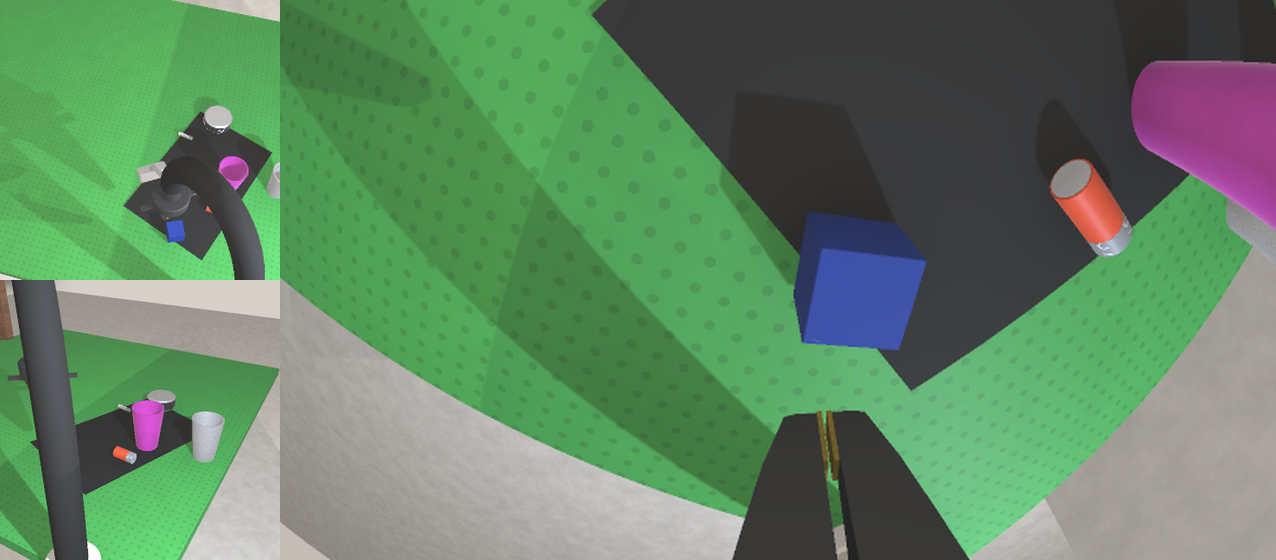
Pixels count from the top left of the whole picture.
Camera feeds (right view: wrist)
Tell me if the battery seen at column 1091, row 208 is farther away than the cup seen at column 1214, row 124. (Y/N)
Y
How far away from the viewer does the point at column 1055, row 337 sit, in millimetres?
approximately 245 mm
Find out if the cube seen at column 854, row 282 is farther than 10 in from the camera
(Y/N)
N
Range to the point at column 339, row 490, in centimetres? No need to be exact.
approximately 135 cm
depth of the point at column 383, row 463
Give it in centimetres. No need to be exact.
approximately 122 cm
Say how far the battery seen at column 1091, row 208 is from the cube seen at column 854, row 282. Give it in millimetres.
approximately 124 mm
